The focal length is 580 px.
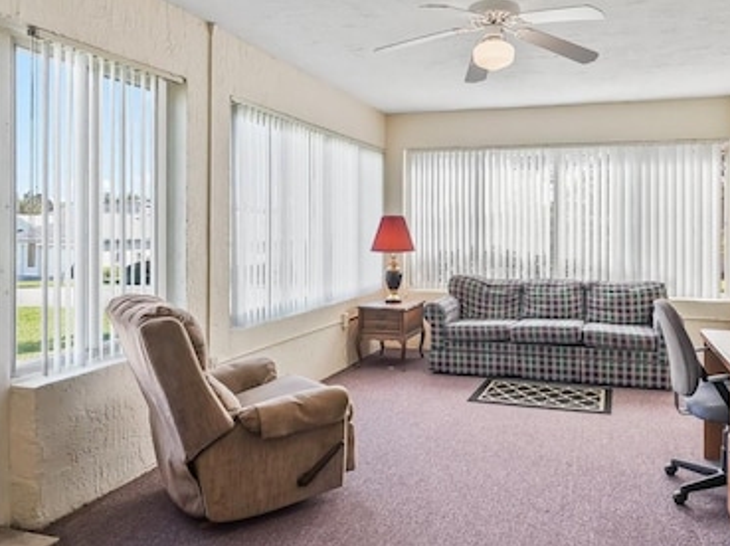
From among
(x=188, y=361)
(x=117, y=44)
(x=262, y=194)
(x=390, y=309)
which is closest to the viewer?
(x=188, y=361)

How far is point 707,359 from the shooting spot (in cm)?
316

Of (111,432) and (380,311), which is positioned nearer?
(111,432)

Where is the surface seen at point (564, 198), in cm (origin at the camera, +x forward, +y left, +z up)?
(544, -200, 74)

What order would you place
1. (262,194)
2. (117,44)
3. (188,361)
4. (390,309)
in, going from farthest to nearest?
(390,309), (262,194), (117,44), (188,361)

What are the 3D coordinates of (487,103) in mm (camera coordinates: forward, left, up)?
(5350, -1205, 1650)

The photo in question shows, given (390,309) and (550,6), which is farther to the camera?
(390,309)

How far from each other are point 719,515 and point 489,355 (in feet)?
8.55

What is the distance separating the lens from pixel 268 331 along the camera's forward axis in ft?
14.0

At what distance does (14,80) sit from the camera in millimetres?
2689

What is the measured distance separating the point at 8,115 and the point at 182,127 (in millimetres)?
912

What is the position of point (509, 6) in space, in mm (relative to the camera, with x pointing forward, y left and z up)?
(2641, -711, 1309)

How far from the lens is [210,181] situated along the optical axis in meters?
3.67

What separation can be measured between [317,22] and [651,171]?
11.4ft

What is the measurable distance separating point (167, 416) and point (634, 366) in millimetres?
3591

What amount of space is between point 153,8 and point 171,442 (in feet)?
7.16

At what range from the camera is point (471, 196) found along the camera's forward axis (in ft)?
19.1

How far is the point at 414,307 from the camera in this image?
5.55 meters

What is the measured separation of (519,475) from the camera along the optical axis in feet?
9.95

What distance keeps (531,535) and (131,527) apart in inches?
67.4

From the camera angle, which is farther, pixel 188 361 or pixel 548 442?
pixel 548 442

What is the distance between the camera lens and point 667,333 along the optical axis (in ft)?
9.07

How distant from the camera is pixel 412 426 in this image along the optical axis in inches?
152
